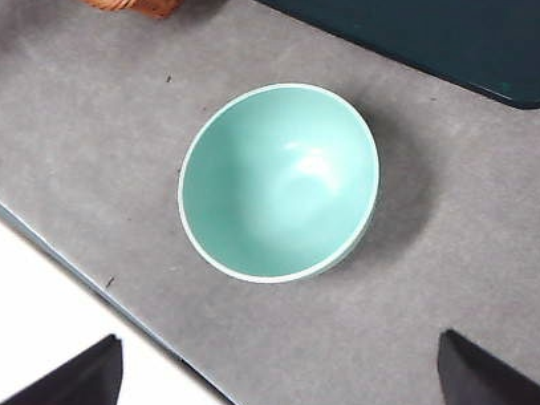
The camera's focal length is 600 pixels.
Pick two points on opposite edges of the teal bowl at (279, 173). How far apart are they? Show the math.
Real span ~ 11.5 cm
Edge pixels: (179, 183), (377, 183)
Span in the image = 377 - 179 = 198 px
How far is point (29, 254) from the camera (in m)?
0.447
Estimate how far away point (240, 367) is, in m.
0.369
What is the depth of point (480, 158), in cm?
35.9
